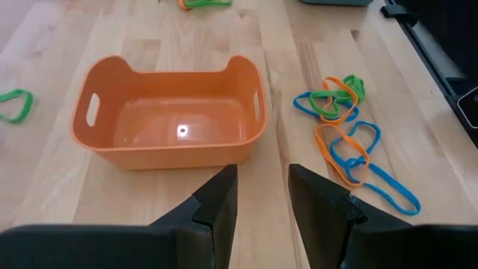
Relative to the gripper, the orange basket located at column 180, row 119 is on the left.
The forward distance from the fingertips along the gripper's pointing direction to the orange basket located at column 180, row 119 is 15.4 centimetres.
